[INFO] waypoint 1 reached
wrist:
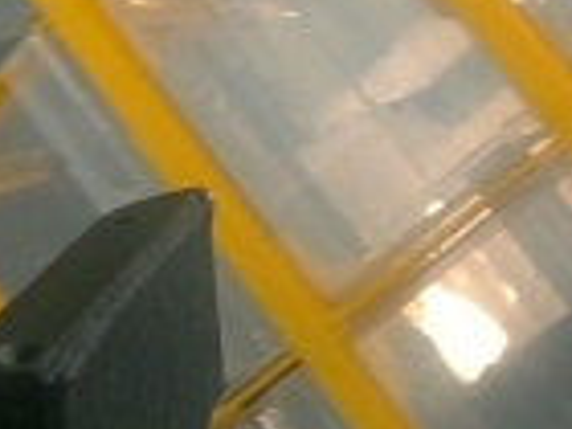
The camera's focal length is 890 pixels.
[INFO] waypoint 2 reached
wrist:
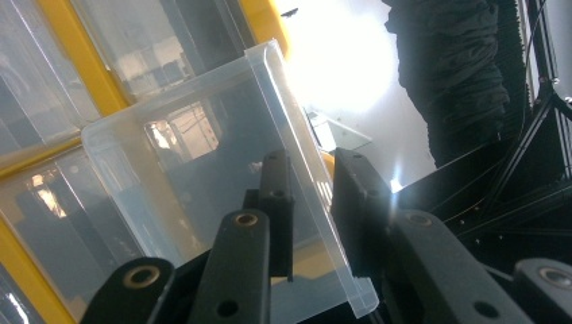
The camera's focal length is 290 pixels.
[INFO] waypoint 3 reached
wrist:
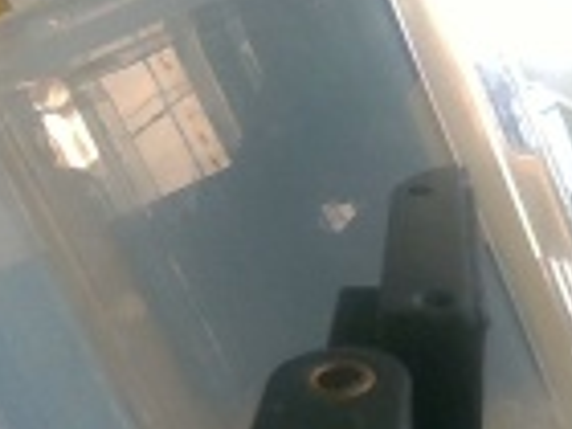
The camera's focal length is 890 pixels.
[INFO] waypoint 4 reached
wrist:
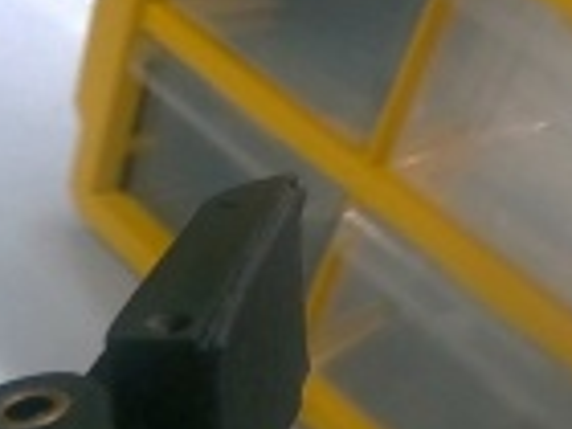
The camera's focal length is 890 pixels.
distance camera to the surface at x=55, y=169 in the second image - 170 mm
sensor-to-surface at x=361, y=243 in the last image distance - 317 mm
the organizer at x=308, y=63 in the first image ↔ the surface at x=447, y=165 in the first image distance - 47 mm
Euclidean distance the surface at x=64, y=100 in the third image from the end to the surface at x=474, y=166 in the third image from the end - 1409 mm
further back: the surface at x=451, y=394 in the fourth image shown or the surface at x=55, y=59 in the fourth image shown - The surface at x=55, y=59 in the fourth image shown
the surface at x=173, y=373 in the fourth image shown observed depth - 73 mm
